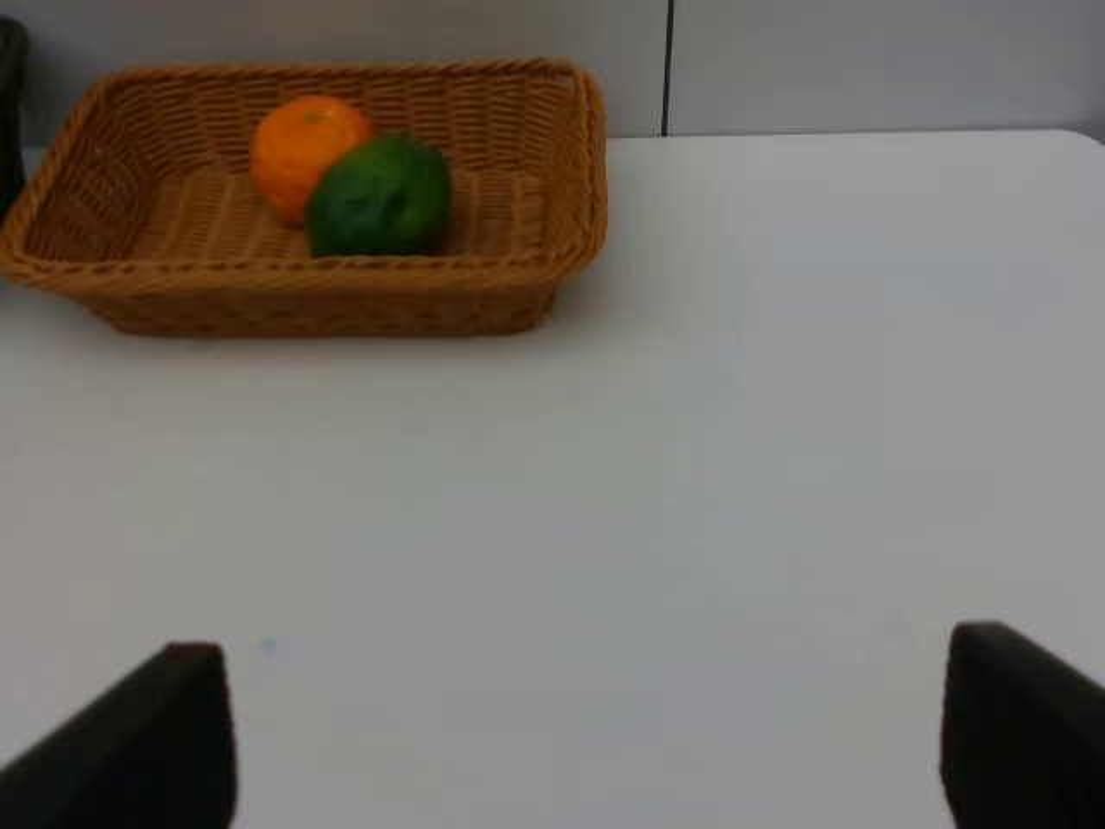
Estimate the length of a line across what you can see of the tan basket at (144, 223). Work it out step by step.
Real span: about 29.7 cm
Edges: (17, 202), (604, 196)
Apparent span = sqrt((604 - 17)^2 + (202 - 196)^2) = 587 px
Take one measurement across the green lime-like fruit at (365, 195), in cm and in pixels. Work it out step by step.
Real span: about 7.0 cm
Edges: (310, 196), (449, 194)
Apparent span = sqrt((449 - 310)^2 + (196 - 194)^2) = 139 px
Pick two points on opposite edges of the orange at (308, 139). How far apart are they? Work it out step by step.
Real span: about 6.9 cm
Edges: (263, 195), (341, 100)
Apparent span = sqrt((341 - 263)^2 + (195 - 100)^2) = 123 px
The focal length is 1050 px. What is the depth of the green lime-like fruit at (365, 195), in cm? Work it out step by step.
Distance = focal length * real span / apparent span = 1050 * 7.0 / 139 = 52.9 cm
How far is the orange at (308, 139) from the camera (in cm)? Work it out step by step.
Distance = focal length * real span / apparent span = 1050 * 6.9 / 123 = 58.9 cm
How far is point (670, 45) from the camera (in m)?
0.64
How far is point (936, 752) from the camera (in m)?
0.12
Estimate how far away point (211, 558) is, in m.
0.46
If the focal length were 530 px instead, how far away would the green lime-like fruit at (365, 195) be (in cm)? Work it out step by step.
Distance = focal length * real span / apparent span = 530 * 7.0 / 139 = 26.7 cm
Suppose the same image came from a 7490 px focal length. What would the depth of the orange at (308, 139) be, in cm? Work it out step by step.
Distance = focal length * real span / apparent span = 7490 * 6.9 / 123 = 420.2 cm
